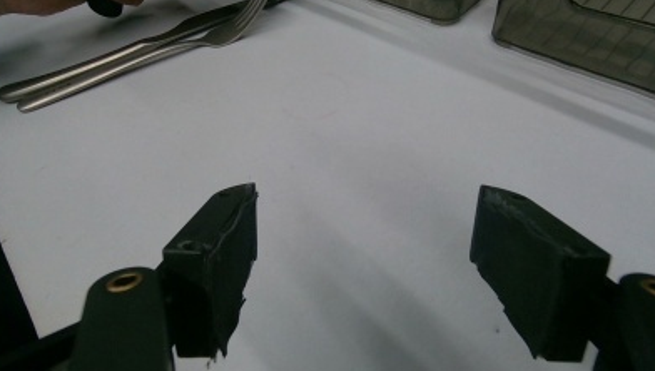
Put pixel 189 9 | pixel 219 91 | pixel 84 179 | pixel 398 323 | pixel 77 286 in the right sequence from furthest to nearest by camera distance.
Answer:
pixel 189 9 → pixel 219 91 → pixel 84 179 → pixel 77 286 → pixel 398 323

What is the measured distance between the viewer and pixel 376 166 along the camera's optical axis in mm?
172

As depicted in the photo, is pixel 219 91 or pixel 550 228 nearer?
pixel 550 228

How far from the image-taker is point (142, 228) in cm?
17.3

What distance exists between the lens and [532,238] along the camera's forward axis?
0.240 ft

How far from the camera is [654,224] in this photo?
13.5 cm

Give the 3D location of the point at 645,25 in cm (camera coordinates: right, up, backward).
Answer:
(13.6, 6.8, -15.3)

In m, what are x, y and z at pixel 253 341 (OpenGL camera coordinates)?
(-0.027, -0.058, -0.134)

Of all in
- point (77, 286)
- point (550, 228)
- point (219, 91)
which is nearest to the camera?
point (550, 228)

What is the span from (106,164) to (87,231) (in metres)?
0.043

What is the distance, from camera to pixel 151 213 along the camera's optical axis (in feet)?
0.583

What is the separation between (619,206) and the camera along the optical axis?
0.141 m

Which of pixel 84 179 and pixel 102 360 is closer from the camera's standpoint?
pixel 102 360

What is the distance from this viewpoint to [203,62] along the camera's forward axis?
0.806 ft

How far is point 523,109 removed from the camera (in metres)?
0.177

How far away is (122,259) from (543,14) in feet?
0.770

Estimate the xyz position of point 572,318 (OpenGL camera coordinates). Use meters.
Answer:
(0.045, -0.025, -0.067)

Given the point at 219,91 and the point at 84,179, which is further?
the point at 219,91

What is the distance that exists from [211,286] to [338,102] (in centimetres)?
15.2

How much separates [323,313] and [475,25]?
19.3 centimetres

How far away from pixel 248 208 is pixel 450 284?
0.284 feet

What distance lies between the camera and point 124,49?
260 mm

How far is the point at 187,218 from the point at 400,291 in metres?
0.103
